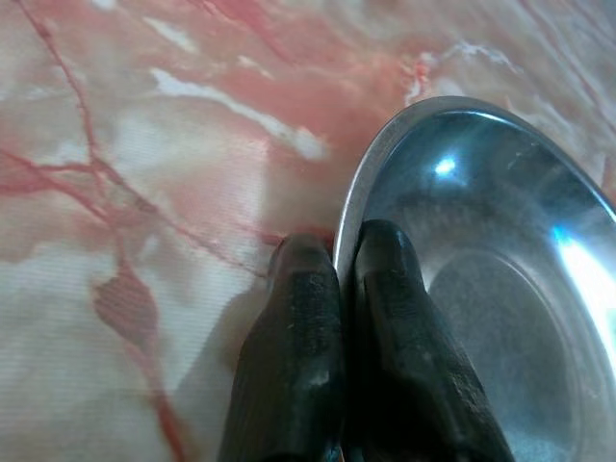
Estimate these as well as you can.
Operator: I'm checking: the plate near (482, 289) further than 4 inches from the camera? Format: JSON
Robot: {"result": true}
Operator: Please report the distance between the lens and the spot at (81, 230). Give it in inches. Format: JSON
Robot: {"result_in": 4.4}
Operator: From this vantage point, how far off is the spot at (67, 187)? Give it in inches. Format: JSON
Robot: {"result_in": 4.5}
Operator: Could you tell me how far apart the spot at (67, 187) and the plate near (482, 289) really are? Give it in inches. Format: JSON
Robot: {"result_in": 6.1}
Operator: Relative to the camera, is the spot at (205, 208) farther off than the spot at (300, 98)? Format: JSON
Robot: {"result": false}
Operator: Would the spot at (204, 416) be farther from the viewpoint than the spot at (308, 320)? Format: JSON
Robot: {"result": true}
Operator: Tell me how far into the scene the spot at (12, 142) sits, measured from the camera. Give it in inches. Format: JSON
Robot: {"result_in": 4.5}
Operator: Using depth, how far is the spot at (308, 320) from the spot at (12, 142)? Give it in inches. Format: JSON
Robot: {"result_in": 4.3}
